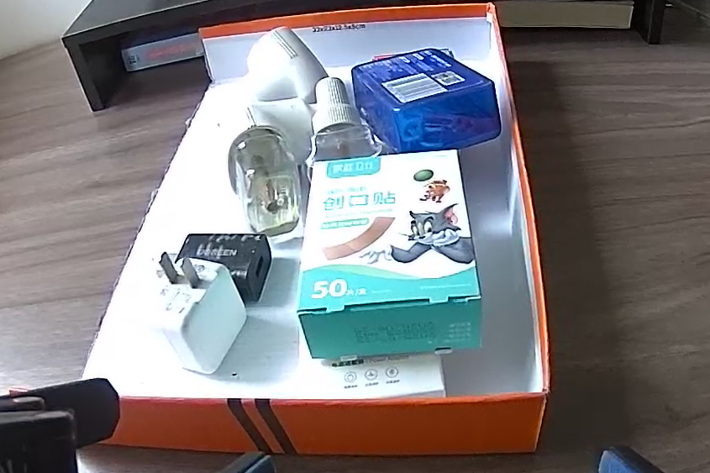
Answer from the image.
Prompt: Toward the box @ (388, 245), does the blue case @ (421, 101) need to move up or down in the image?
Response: down

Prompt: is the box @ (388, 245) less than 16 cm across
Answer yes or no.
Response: Yes

